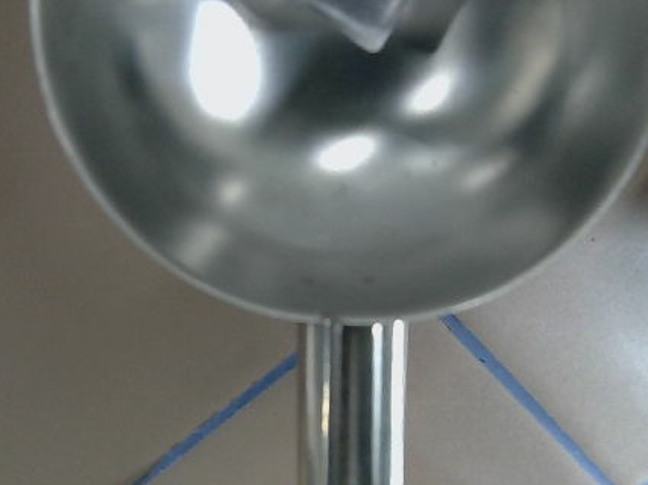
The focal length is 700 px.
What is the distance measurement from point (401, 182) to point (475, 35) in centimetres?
3.5

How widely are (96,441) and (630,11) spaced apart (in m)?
0.372

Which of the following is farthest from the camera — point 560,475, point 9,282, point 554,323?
point 560,475

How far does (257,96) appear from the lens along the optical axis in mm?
146

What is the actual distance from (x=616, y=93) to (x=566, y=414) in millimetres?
461

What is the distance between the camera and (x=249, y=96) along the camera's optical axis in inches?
5.76

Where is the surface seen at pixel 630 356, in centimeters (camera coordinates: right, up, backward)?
(22.8, -8.6, -53.8)

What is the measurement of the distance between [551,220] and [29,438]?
355mm

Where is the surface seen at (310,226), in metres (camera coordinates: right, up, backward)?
(-0.003, 0.003, -0.137)

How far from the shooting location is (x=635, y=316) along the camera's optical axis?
51.2cm

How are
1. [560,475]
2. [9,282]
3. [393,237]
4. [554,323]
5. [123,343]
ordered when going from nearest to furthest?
[393,237] → [9,282] → [123,343] → [554,323] → [560,475]

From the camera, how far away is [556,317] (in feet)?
1.589

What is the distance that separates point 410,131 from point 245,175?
1.42 inches

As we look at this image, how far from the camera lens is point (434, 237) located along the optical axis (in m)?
0.138

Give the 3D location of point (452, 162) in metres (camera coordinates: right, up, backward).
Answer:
(0.026, 0.016, -0.146)

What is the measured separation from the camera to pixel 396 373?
0.385 ft

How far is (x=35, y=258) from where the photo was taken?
0.333 m

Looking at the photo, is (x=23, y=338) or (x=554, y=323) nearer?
(x=23, y=338)

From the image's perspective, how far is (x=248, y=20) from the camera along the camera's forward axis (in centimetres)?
14.6

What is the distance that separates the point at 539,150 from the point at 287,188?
0.051 meters

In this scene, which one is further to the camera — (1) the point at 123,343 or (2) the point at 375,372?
(1) the point at 123,343

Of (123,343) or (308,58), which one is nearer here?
(308,58)

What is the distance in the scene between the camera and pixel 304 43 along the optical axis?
5.79 inches
